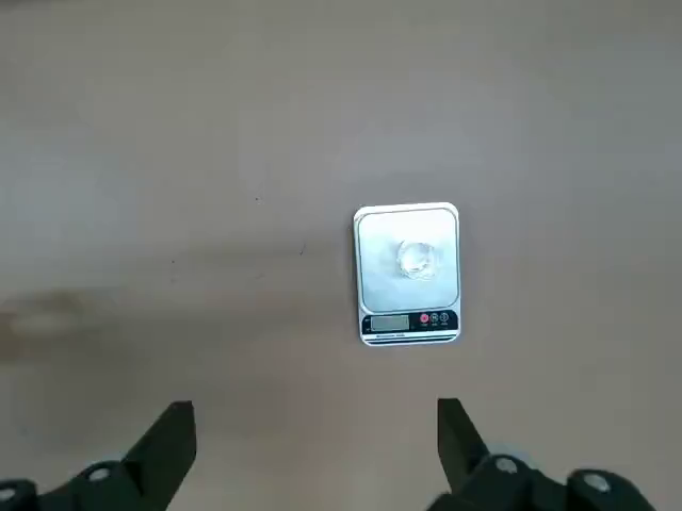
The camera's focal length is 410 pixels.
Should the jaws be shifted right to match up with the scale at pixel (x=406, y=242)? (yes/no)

yes

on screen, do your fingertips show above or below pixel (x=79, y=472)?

above

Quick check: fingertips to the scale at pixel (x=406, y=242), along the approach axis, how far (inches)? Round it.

16 inches

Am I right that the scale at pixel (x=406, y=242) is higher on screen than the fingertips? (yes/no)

yes

